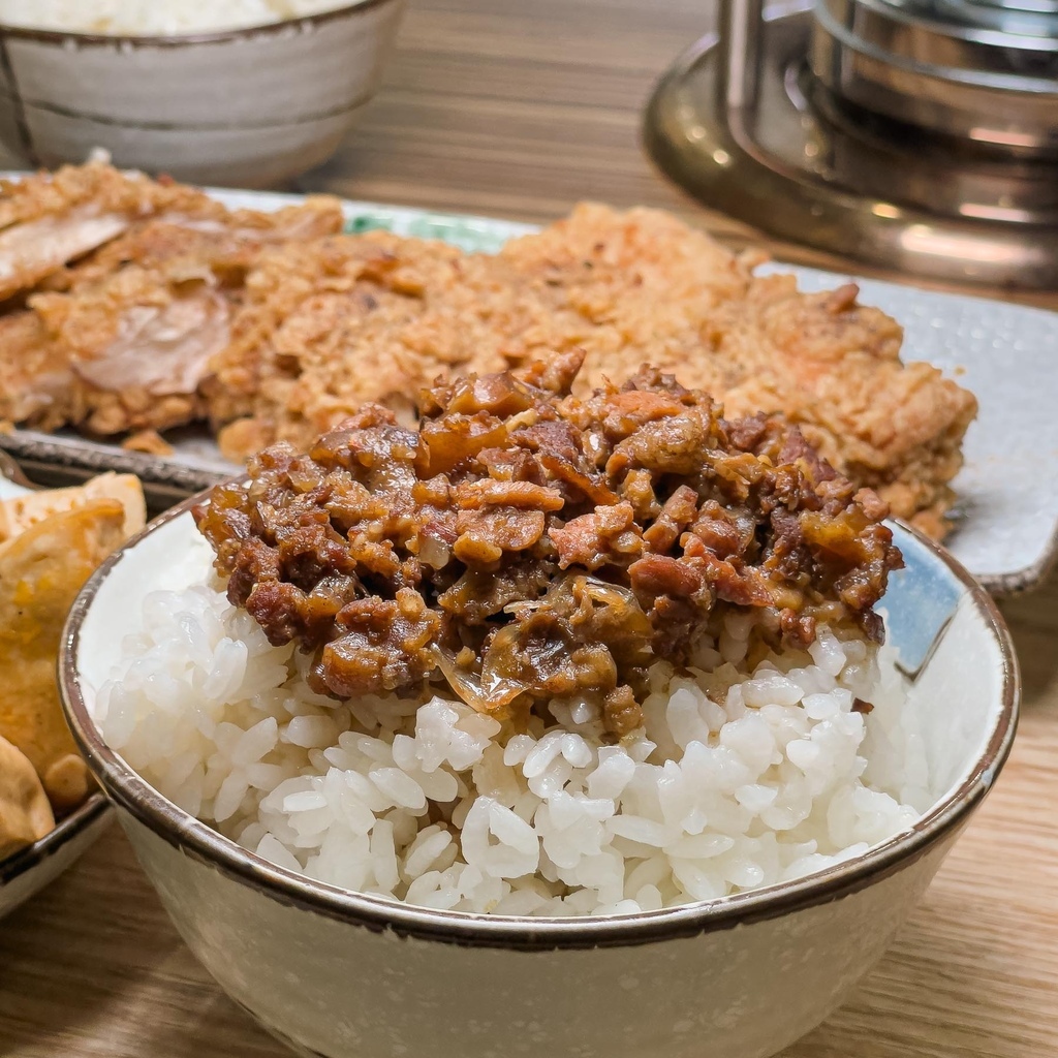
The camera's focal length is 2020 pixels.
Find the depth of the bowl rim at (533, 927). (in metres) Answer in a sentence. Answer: The bowl rim at (533, 927) lies at roughly 0.216 m from the camera.
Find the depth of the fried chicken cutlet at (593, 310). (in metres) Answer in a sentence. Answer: The fried chicken cutlet at (593, 310) lies at roughly 0.391 m from the camera.
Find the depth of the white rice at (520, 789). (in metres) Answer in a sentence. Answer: The white rice at (520, 789) lies at roughly 0.241 m from the camera.
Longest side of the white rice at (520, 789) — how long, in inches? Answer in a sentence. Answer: Along its longest axis, the white rice at (520, 789) measures 3.9 in.
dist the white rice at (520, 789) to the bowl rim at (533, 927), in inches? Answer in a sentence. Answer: The actual distance between the white rice at (520, 789) and the bowl rim at (533, 927) is close to 1.1 in.
